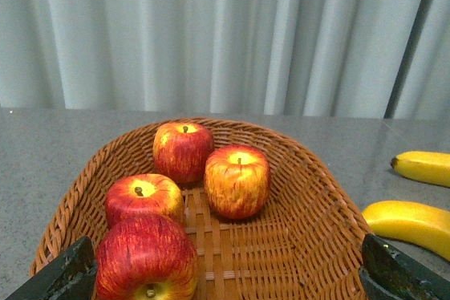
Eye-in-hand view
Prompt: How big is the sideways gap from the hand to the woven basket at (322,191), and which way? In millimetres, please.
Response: My estimate is 110 mm to the right.

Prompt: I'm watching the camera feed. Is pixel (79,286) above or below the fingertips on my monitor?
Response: In the image, pixel (79,286) is below the fingertips.

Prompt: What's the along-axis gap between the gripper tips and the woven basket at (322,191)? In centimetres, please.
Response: Roughly 16.9 cm ahead of the tips.

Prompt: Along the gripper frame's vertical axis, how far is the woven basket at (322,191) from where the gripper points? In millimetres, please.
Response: Move 93 mm down.

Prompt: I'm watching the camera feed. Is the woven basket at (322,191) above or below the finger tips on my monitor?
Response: In the photo, the woven basket at (322,191) is above the finger tips.

